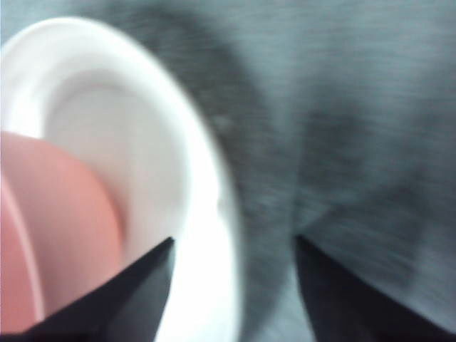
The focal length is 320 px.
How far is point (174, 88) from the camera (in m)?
0.133
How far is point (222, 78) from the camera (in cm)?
12.5
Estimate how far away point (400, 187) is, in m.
0.100
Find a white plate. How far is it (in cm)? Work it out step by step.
Position in the image: (84, 90)
Edges: (31, 26), (240, 312)
Span in the image = √((240 - 31)² + (312 - 26)²) = 354 px
Physical span ≈ 16.8 cm
Depth = focal length × physical span / span in the image = 320 × 16.8 / 354 = 15.2 cm
